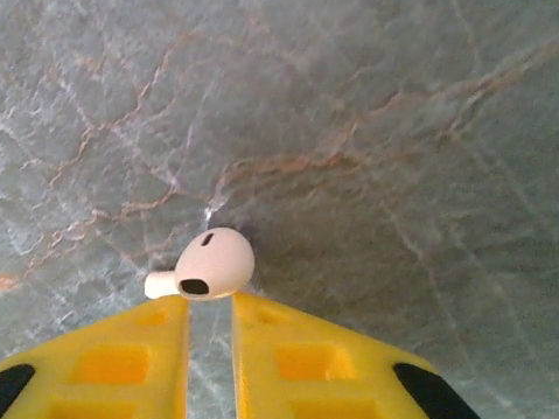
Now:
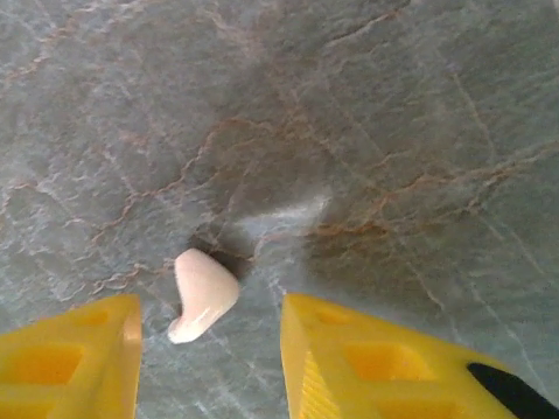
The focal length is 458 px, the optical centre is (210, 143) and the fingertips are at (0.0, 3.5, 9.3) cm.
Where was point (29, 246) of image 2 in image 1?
out of view
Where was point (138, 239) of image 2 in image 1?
[95, 181]
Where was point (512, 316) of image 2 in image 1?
[498, 266]
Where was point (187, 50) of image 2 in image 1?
out of view
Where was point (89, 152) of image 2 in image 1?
[44, 80]
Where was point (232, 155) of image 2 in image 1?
[191, 77]
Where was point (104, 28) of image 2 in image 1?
out of view
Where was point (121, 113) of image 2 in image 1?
[76, 33]
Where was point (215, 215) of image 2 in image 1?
[173, 149]
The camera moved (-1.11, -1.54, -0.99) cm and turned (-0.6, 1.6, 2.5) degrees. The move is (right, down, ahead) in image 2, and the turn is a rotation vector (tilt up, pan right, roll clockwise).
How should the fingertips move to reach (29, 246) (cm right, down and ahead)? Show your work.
Match in image 1: out of view, so can't triangulate
Depth by eye ≈ 13.5 cm
Right of the camera = (x - centre x) × depth / focal length = (29 - 210) × 13.5 / 458 = -5.3 cm
Down from the camera = (y - centre y) × depth / focal length = (246 - 143) × 13.5 / 458 = 3.0 cm
Offset = (right, down, depth) - fingertips = (-5.3, 3.0, 13.5) - (0.0, 3.5, 9.3) = (-5.3, -0.5, 4.2) cm
Would the fingertips close on that exact spot? no
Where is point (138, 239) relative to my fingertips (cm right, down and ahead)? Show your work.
Match in image 1: (95, 181)
Lens distortion: small
Corrected for the turn = (95, 181) rotated by (0.6, -1.6, -2.5) degrees = (83, 182)
Parallax in y = 182 - 239 = -57 px
Pixels from centre = 182 - 143 = 39 px
Depth = (focal length × move down - pixels from centre × move ahead) / parallax = (458 × (-1.54) - 39 × (-0.99)) / (-57) = (-705.32 - (-38.61)) / (-57) = -666.71 / (-57) = 11.7 cm
Right of the camera = (x - centre x) × depth / focal length = (138 - 210) × 11.7 / 458 = -1.8 cm
Down from the camera = (y - centre y) × depth / focal length = (239 - 143) × 11.7 / 458 = 2.5 cm
Offset = (right, down, depth) - fingertips = (-1.8, 2.5, 11.7) - (0.0, 3.5, 9.3) = (-1.8, -1.0, 2.4) cm
Would the fingertips close on that exact spot? no
